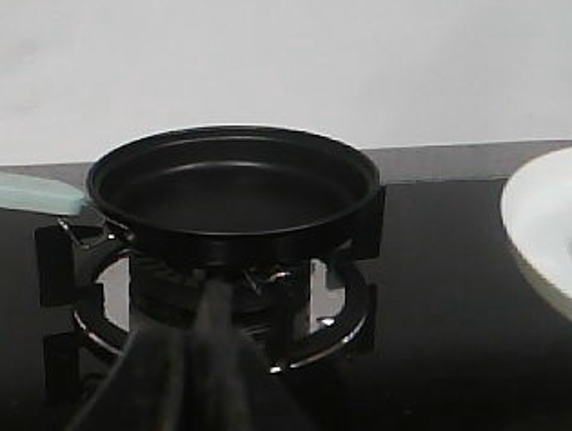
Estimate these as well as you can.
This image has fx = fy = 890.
What's the distance from my viewpoint to pixel (31, 30), in cm? Reply in plain English.
Answer: Relative to the camera, pixel (31, 30) sits at a depth of 72.1 centimeters.
What's the distance from my viewpoint to pixel (325, 55), in cm? Reply in plain English.
Answer: Relative to the camera, pixel (325, 55) sits at a depth of 79.3 centimeters.
What's the distance from my viewpoint to pixel (374, 350), in cm? Reply in plain English.
Answer: Relative to the camera, pixel (374, 350) sits at a depth of 50.9 centimeters.
What's the distance from my viewpoint to pixel (29, 166), in cm? Reply in plain English.
Answer: Relative to the camera, pixel (29, 166) sits at a depth of 76.8 centimeters.
What's the distance from my viewpoint to pixel (215, 355), in cm? Reply in plain English.
Answer: Relative to the camera, pixel (215, 355) sits at a depth of 10.1 centimeters.
What's the distance from my viewpoint to pixel (400, 39), in cm? Reply in plain English.
Answer: Relative to the camera, pixel (400, 39) sits at a depth of 80.2 centimeters.
Now find how far pixel (29, 166) is from pixel (325, 55). I need it in cm. Reply in plain English.
Answer: distance from pixel (325, 55) to pixel (29, 166) is roughly 28.0 centimeters
